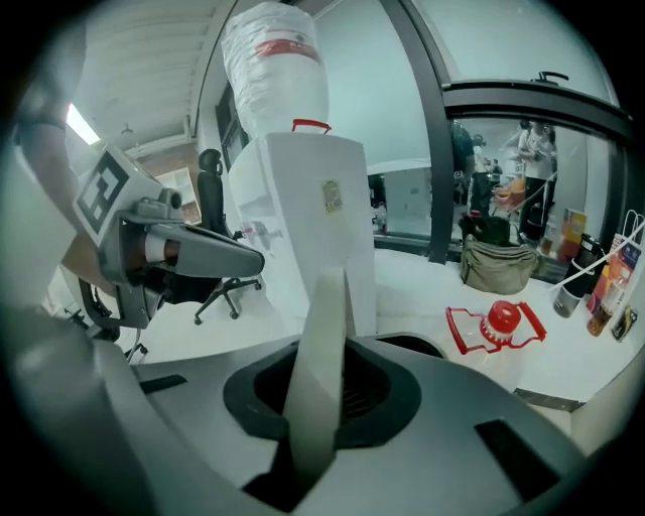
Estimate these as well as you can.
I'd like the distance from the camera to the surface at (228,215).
2.140 m
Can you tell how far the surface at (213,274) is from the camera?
0.119 m
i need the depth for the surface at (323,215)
0.296 m
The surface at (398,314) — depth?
0.534 m
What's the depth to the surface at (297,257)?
0.275 m
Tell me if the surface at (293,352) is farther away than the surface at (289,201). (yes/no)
no
